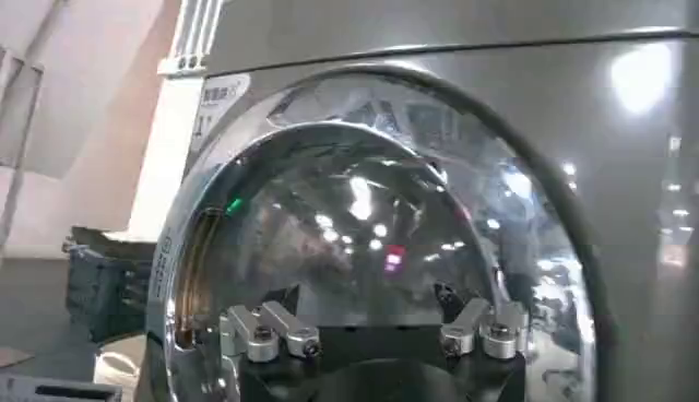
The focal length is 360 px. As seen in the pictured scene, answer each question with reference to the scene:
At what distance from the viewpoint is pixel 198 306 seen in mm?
510

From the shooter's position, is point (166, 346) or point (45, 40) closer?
point (166, 346)

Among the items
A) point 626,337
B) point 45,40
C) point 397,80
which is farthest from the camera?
point 45,40

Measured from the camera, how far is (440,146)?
344 mm

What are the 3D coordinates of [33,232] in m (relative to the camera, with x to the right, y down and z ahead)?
(-2.270, 0.169, 2.531)

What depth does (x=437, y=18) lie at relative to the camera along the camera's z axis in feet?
1.262

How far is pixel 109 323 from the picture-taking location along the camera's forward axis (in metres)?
1.480

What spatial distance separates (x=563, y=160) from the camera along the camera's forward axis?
30.8 centimetres

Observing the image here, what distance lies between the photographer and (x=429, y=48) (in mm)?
385

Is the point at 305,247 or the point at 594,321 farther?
the point at 305,247

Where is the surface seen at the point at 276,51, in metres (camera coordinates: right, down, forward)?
(-0.109, -0.221, 0.511)

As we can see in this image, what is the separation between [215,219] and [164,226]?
0.266ft

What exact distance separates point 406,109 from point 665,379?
310mm

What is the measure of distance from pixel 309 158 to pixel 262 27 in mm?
245

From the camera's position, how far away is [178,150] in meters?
1.881

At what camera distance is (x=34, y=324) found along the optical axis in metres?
1.518

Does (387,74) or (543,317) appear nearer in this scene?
(543,317)

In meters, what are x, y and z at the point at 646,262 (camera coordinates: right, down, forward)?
(0.227, 0.042, 0.277)

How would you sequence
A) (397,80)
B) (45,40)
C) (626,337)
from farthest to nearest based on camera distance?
(45,40)
(397,80)
(626,337)

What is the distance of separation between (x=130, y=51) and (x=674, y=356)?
6.470 feet

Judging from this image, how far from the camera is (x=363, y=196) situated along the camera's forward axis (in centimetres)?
41.4

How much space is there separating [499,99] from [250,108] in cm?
31.9

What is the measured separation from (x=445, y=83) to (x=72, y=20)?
1586 mm
